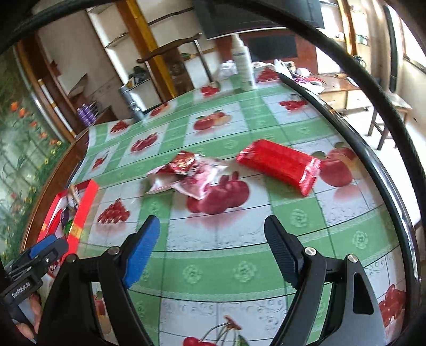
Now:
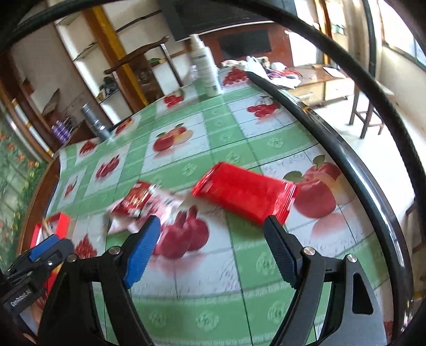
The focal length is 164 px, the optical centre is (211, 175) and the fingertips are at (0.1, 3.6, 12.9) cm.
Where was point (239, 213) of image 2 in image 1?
[277, 177]
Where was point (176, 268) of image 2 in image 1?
[218, 222]
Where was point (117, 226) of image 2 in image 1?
[160, 186]
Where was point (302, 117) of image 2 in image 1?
[326, 113]
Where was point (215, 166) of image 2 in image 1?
[255, 142]
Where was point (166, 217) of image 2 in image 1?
[211, 178]
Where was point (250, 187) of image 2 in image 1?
[285, 158]
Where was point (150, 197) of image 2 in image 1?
[195, 162]
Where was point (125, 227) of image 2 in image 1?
[169, 186]
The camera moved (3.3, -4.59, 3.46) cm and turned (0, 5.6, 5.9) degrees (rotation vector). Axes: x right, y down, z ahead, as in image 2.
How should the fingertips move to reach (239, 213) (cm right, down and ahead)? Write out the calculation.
Match in image 1: (277, 177)
Lens distortion: small
Without the rotation = (277, 177) rotated by (0, -5.6, -5.9) degrees = (259, 171)
Disparity in y = 171 - 213 = -42 px
Pixels from centre = 171 - 175 = -4 px
Depth = (focal length · move down - pixels from centre · move ahead) / disparity = (164 · (-4.59) - (-4) · 3.46) / (-42) = (-752.76 - (-13.84)) / (-42) = -738.92 / (-42) = 17.6 cm
Right of the camera ≈ 3.2 cm
Down from the camera ≈ 4.1 cm
From the fingertips = (right, down, depth) - fingertips = (3.2, 4.1, 17.6) - (0.1, 3.6, 12.9) = (3.1, 0.5, 4.7) cm
Would the fingertips close on that exact spot? no
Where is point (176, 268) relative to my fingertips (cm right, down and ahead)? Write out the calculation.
Match in image 1: (218, 222)
Lens distortion: too large to triangulate
Depth by eye ≈ 15.6 cm
Right of the camera ≈ -3.7 cm
Down from the camera ≈ 10.1 cm
From the fingertips = (right, down, depth) - fingertips = (-3.7, 10.1, 15.6) - (0.1, 3.6, 12.9) = (-3.8, 6.5, 2.7) cm
Would the fingertips close on that exact spot? no
